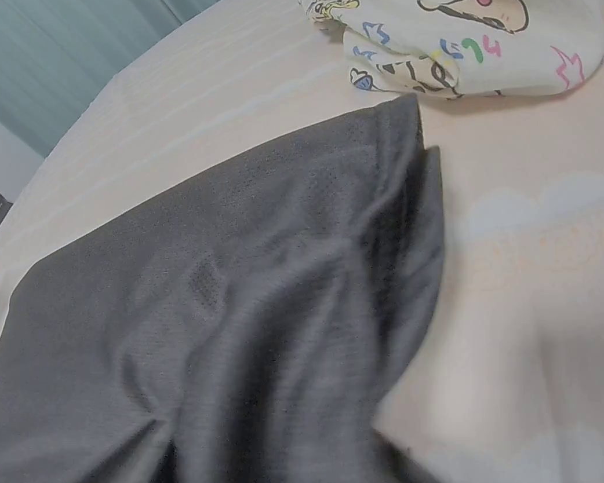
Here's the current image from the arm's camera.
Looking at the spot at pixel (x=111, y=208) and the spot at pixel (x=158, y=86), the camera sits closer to the spot at pixel (x=111, y=208).
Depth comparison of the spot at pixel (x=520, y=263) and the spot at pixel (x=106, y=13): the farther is the spot at pixel (x=106, y=13).
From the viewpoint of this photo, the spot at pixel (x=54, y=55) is 1200 millimetres away.
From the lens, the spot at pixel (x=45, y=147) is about 1740 millimetres away.
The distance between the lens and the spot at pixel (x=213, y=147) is 205 millimetres.
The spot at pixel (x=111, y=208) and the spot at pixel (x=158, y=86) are 295 millimetres apart.
